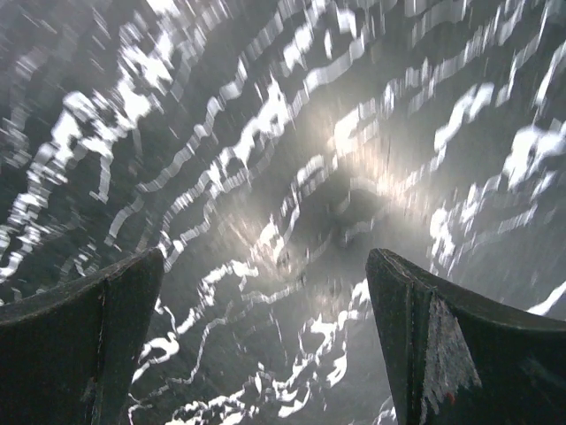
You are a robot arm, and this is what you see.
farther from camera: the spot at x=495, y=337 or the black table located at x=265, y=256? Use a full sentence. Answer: Of the two, the spot at x=495, y=337 and the black table located at x=265, y=256, the farther is the black table located at x=265, y=256.
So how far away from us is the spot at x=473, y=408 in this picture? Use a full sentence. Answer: From the lens, the spot at x=473, y=408 is about 0.075 m away.
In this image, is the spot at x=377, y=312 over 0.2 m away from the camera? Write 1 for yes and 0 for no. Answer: 0
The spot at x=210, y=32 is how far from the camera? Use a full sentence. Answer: The estimated depth of the spot at x=210, y=32 from the camera is 0.268 m.
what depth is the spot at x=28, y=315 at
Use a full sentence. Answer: The camera sees the spot at x=28, y=315 at a depth of 0.074 m.
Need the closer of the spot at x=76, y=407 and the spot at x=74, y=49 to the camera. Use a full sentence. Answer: Looking at the spot at x=76, y=407 and the spot at x=74, y=49, what sits nearer the lens is the spot at x=76, y=407.
